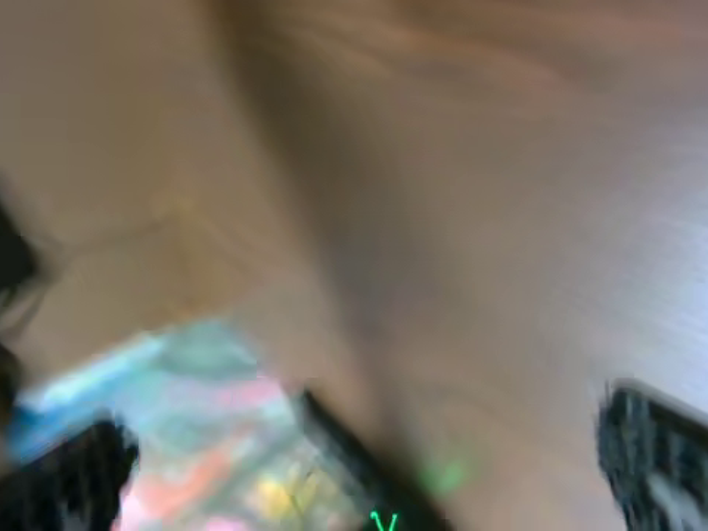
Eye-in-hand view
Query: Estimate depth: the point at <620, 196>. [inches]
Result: 6.2 inches.
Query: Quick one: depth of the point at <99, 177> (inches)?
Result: 27.9 inches.
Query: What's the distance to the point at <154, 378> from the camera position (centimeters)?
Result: 88.0 centimeters.
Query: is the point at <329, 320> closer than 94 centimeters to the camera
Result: Yes.
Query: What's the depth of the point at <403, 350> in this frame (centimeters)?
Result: 31.9 centimeters.
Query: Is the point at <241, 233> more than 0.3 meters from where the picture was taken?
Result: Yes.
